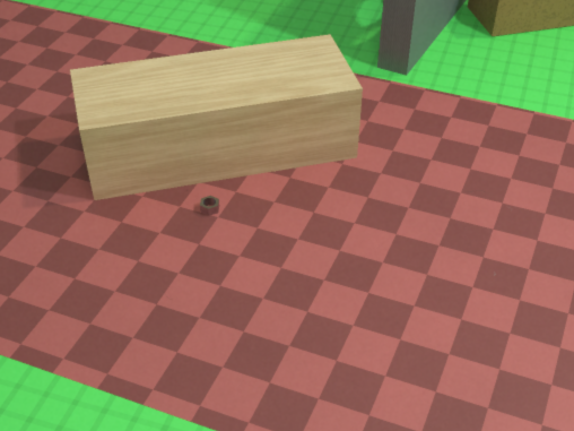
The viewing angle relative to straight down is 49 degrees.
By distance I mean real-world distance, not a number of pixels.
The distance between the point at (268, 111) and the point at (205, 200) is 2.3 inches.
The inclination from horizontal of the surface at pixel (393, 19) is 90 degrees.
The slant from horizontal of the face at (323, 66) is 0 degrees.
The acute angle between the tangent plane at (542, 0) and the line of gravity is 0 degrees.
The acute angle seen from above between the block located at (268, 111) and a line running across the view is 15 degrees.
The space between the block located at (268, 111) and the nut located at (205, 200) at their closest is 0.7 inches.
